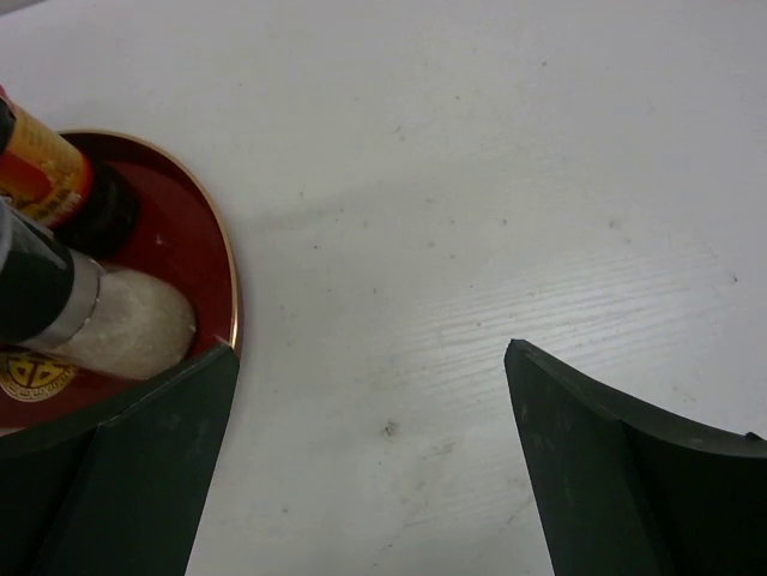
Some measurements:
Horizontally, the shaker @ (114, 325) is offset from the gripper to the left.
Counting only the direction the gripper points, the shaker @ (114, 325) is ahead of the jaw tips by 2.2 in.
